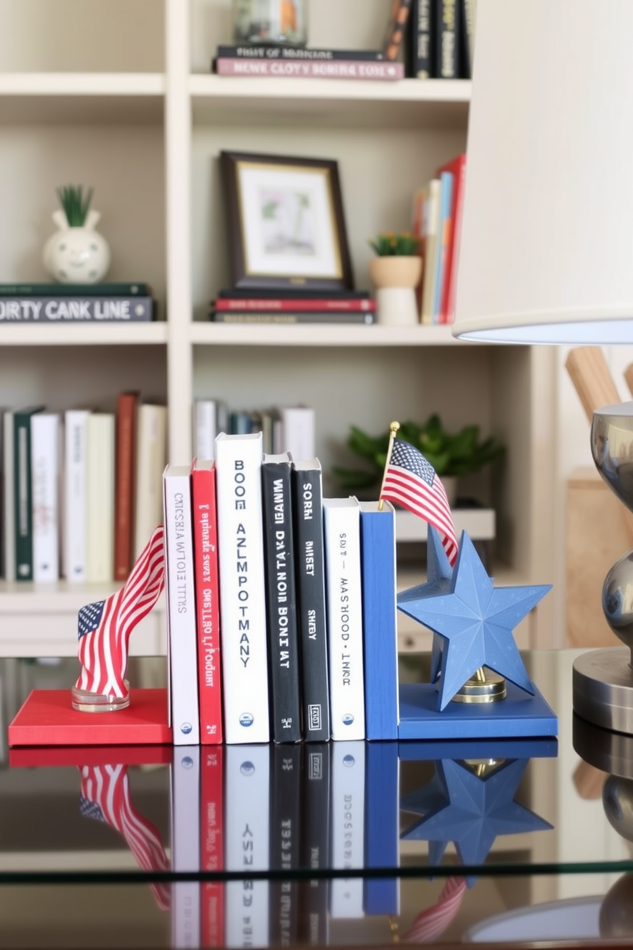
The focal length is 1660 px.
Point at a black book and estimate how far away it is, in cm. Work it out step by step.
Pixel: (282, 597)
Edges: (276, 455), (288, 740)
Size in pixels = √((288 − 276)² + (740 − 455)²) = 285 px
Physical size ≈ 21.7 cm
Distance from the camera = focal length × physical size ÷ size in pixels = 1660 × 21.7 ÷ 285 = 126.4 cm
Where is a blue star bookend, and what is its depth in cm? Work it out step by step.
Pixel: (469, 651)
Edges: (431, 525), (482, 736)
Size in pixels = √((482 − 431)² + (736 − 525)²) = 217 px
Physical size ≈ 17.2 cm
Distance from the camera = focal length × physical size ÷ size in pixels = 1660 × 17.2 ÷ 217 = 131.6 cm
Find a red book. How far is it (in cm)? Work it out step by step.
Pixel: (206, 599)
Edges: (203, 461), (212, 744)
Size in pixels = √((212 − 203)² + (744 − 461)²) = 283 px
Physical size ≈ 21.6 cm
Distance from the camera = focal length × physical size ÷ size in pixels = 1660 × 21.6 ÷ 283 = 126.7 cm
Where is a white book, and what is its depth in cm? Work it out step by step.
Pixel: (241, 586)
Edges: (238, 435), (247, 740)
Size in pixels = √((247 − 238)² + (740 − 435)²) = 305 px
Physical size ≈ 23.3 cm
Distance from the camera = focal length × physical size ÷ size in pixels = 1660 × 23.3 ÷ 305 = 126.8 cm
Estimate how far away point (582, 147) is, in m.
1.13
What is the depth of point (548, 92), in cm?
114.7
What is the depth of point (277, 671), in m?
1.27
